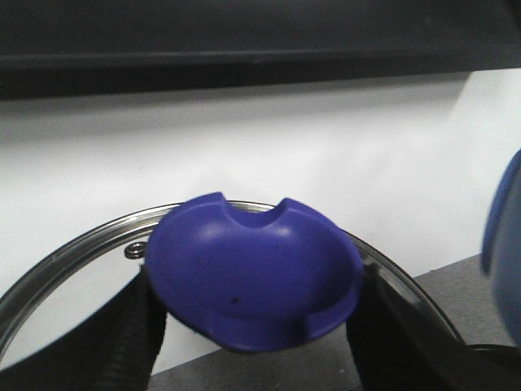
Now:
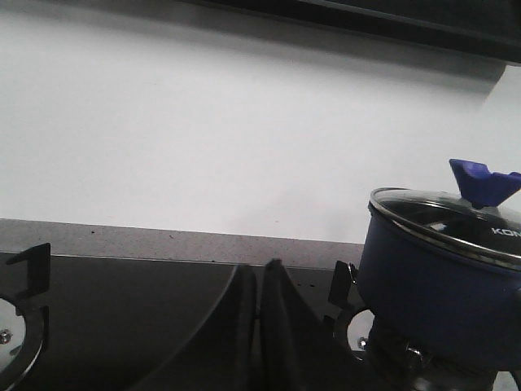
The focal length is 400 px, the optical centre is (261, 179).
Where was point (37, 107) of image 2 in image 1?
out of view
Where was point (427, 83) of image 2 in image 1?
[390, 105]
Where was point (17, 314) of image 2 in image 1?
out of view
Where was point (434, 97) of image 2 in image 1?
[398, 120]
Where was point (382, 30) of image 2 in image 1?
[344, 74]
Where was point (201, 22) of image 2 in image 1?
[23, 105]
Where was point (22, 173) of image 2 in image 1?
out of view
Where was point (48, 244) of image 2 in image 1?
out of view
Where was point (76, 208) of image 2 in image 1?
out of view
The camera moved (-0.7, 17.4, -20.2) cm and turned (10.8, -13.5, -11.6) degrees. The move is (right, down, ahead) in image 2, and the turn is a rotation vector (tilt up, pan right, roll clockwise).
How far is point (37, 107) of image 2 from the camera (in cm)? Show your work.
Match in image 1: out of view, so can't triangulate
Depth ≈ 48.9 cm
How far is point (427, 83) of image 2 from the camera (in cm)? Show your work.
Match in image 1: (390, 105)
Lens distortion: small
Without the rotation = (390, 105) rotated by (-10.8, 13.5, 11.6) degrees = (508, 217)
Disparity in y = 217 - 83 = 134 px
Pixels from centre = 217 - 179 = 38 px
Depth = (focal length * move down - pixels from centre * move ahead) / disparity = (400 * 17.4 - 38 * (-20.2)) / 134 = (6960 - (-767.6)) / 134 = 7727.6 / 134 = 57.7 cm
